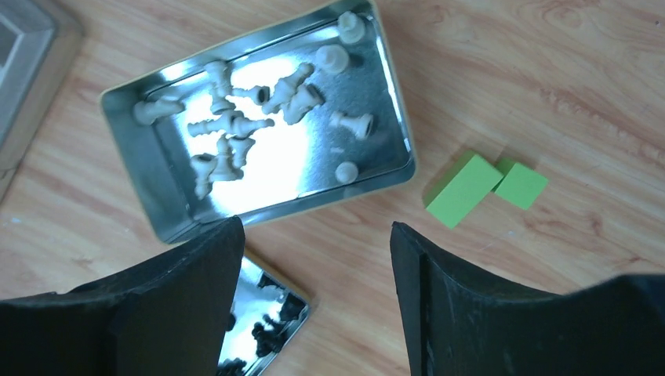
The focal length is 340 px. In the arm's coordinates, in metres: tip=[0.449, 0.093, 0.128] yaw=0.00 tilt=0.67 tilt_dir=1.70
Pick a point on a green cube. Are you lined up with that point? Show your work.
Green cube: pixel (467, 182)
Where the gripper would land if lowered straight down: (337, 178)
Error right in the image ≈ 0.089 m
Error up in the image ≈ 0.003 m
Image right, in the arm's axes = (cos(yaw), sin(yaw)) = (cos(0.00), sin(0.00)) = (1.000, 0.000)
Image up, in the arm's axes = (-sin(yaw), cos(yaw)) = (0.000, 1.000)
Move = error right × image right + error up × image up = 0.089 × (1.000, 0.000) + 0.003 × (0.000, 1.000) = (0.089, 0.003) m
Target = tip + move = (0.449, 0.093) + (0.089, 0.003) = (0.538, 0.096) m
Length of the move = √(0.089² + 0.003²) = 0.089 m
Lined up (within 0.02 m)? 0.089 ≥ 0.02, so no
